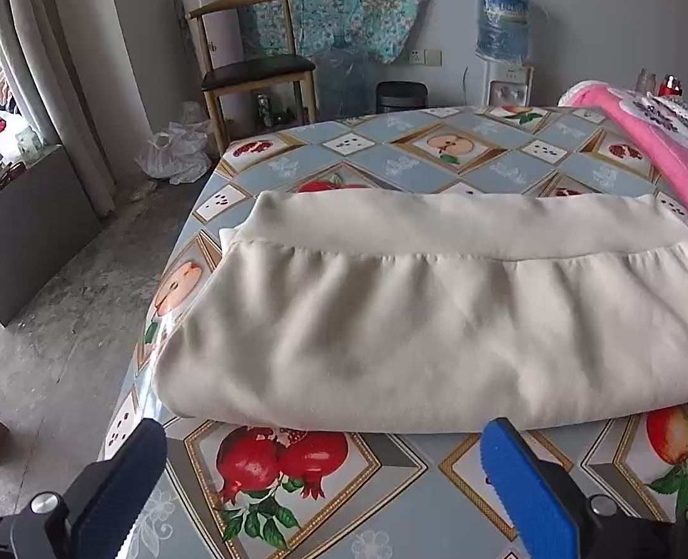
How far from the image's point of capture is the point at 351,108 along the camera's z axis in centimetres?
176.0

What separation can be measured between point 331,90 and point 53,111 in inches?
48.17

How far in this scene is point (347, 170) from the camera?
0.488 metres

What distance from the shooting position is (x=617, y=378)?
0.700 feet

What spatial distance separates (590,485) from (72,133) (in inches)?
66.08

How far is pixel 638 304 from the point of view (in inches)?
9.92

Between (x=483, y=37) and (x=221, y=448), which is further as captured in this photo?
(x=483, y=37)

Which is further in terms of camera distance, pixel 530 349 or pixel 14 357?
pixel 14 357

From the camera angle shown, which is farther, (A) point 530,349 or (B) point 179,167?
(B) point 179,167

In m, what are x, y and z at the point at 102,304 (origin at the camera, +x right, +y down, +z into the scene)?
(-0.743, 0.064, 1.028)

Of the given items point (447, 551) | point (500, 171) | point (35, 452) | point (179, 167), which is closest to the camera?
point (447, 551)

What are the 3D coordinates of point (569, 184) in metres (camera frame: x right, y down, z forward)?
(0.299, -0.131, 0.441)

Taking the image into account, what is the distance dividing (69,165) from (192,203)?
51.1 cm

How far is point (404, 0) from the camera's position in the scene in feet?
4.988

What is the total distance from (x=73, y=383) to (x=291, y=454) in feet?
3.037

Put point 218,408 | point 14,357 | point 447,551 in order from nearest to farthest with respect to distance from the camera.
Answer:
1. point 447,551
2. point 218,408
3. point 14,357

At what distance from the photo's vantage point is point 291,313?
271mm

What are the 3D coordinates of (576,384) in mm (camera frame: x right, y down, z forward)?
(151, 63, 210)

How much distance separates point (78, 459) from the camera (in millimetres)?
674

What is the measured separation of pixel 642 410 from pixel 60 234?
1582 mm

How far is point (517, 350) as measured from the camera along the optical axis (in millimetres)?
239

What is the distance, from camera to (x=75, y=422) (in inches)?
29.23

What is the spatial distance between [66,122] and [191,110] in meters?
0.606
